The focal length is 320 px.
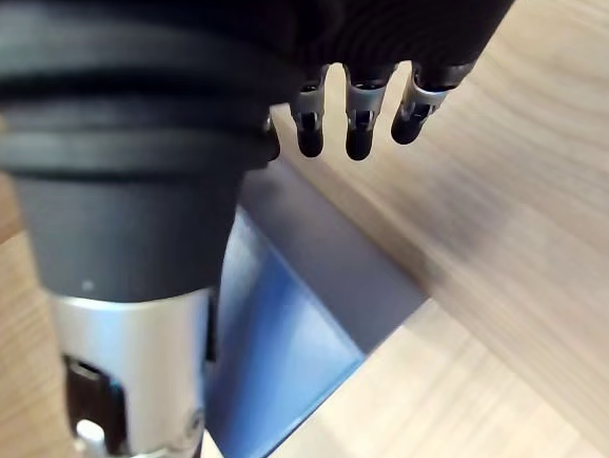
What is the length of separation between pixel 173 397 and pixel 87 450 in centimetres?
2.9

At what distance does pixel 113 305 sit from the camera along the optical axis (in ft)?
0.201

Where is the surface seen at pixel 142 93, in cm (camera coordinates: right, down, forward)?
(-2.4, -2.0, 4.8)

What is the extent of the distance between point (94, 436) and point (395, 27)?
0.384 ft

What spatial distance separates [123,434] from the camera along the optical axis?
7.4cm

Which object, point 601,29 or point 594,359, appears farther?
point 594,359

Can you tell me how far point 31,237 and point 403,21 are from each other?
0.291 ft

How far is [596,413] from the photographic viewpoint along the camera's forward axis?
21.8 cm

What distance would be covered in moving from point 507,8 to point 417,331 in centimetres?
27.9

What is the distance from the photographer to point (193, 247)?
6.1 cm

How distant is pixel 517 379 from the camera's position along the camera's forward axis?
0.890ft

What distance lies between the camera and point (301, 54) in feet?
0.216

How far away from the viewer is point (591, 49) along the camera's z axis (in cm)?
9.5

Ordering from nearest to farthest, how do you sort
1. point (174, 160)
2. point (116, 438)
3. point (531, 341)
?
point (174, 160) → point (116, 438) → point (531, 341)

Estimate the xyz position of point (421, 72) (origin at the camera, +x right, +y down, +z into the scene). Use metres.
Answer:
(0.033, -0.044, 0.089)

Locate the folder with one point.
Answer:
(279, 357)

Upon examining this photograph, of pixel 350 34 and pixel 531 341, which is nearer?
pixel 350 34

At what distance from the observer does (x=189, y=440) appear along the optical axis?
81 millimetres
